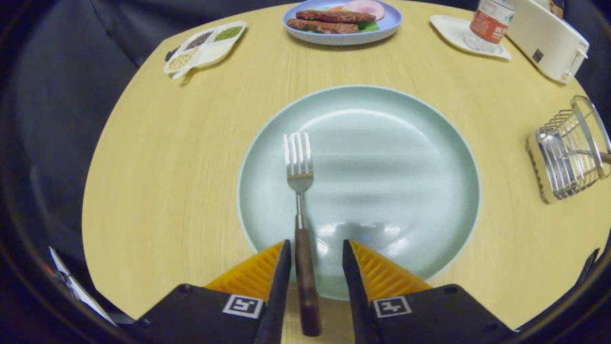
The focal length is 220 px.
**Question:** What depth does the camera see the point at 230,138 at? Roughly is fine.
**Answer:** 235 millimeters.

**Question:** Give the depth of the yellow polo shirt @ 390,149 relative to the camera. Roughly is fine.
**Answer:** This image doesn't seem to have a yellow polo shirt in it.

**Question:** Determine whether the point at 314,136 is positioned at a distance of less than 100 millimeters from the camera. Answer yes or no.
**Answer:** No.

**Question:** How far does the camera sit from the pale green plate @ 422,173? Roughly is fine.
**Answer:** 175 millimeters.

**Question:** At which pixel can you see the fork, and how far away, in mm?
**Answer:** 299,186, 190 millimeters

